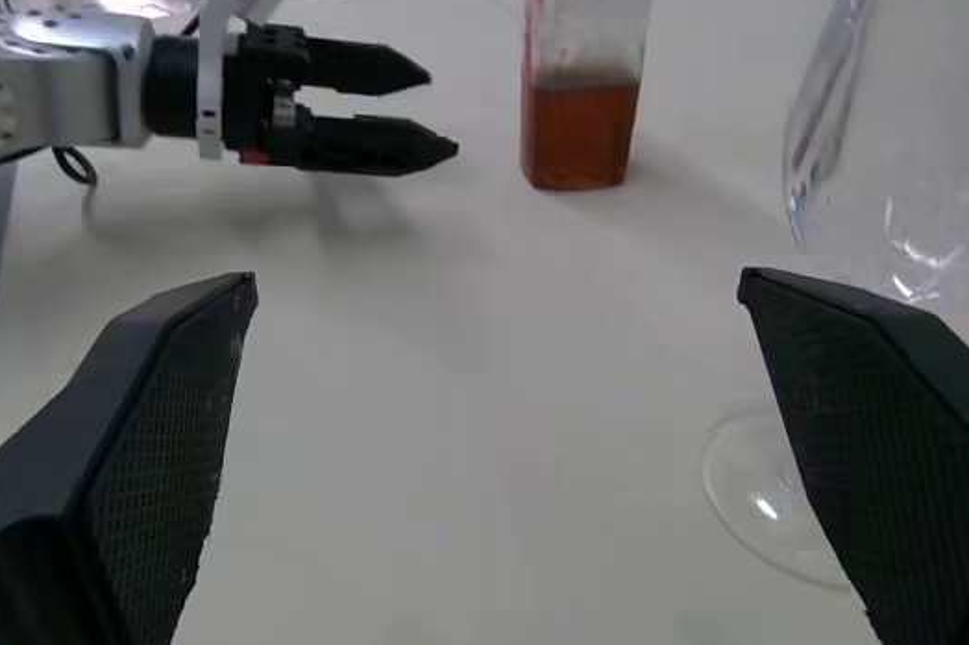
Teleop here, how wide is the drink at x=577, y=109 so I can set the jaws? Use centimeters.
5.8 centimeters

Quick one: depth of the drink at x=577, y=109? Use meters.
0.389 meters

